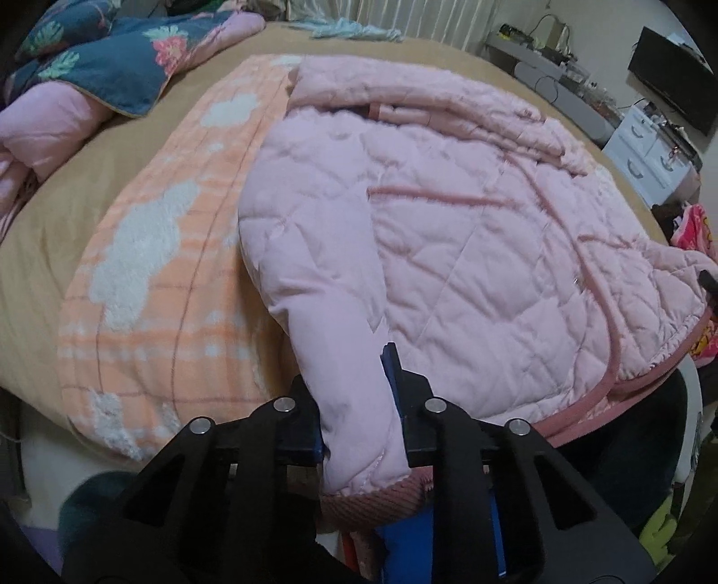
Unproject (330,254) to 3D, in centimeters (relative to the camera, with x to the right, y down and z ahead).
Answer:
(-1.3, -1.5, 13.0)

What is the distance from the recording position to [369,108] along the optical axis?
28.0 centimetres

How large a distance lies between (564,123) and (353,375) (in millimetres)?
1163

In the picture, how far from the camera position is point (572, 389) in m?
0.156

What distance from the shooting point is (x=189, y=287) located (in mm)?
163

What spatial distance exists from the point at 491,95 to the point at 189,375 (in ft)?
1.712

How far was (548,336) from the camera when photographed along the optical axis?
0.519 feet

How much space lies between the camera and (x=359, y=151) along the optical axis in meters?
0.226

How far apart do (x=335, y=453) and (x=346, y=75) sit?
0.392 m

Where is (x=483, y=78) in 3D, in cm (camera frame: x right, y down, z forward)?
(46.1, -76.5, 72.5)

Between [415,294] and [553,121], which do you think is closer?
[415,294]

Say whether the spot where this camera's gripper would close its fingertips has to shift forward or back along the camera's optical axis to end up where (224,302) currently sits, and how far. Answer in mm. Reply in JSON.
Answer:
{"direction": "forward", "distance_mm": 21}

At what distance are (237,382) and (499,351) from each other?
0.502 feet

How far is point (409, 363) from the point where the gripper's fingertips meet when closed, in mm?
29

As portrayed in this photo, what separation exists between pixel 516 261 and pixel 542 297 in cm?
3.4

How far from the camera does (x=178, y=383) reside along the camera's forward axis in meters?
0.131

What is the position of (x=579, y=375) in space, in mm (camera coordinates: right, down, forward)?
(174, 70, 158)

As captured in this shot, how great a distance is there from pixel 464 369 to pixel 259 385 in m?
0.115

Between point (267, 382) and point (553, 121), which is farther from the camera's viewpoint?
point (553, 121)

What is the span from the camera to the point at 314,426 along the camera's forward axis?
72 mm

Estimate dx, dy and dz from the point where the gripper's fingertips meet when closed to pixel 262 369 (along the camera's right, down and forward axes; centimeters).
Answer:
(-5.3, 1.1, 1.3)

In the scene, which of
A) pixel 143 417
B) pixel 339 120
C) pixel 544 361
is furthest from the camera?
pixel 339 120

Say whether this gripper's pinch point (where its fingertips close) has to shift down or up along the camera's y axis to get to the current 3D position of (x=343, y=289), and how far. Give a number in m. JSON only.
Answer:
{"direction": "up", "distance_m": 0.033}

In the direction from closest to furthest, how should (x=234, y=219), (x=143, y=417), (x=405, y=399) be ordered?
(x=405, y=399)
(x=143, y=417)
(x=234, y=219)

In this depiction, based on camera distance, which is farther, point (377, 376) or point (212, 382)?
point (212, 382)

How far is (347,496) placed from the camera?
0.065m

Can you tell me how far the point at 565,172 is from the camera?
0.343 meters
